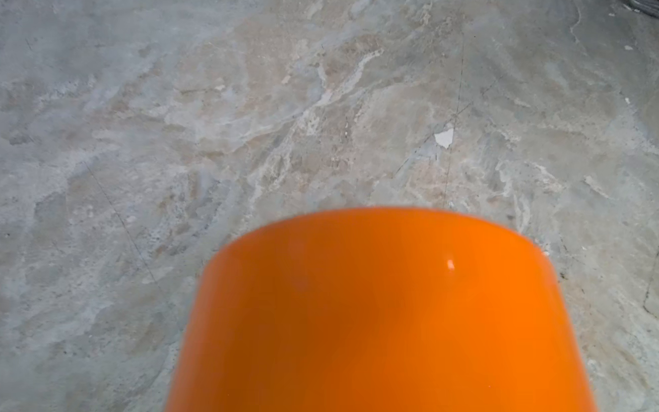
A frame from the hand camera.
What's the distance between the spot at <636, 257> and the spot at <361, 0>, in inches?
13 in
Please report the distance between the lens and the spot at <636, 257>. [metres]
0.21 m
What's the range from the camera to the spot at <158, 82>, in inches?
12 in
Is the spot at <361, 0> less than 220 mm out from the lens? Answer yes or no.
No
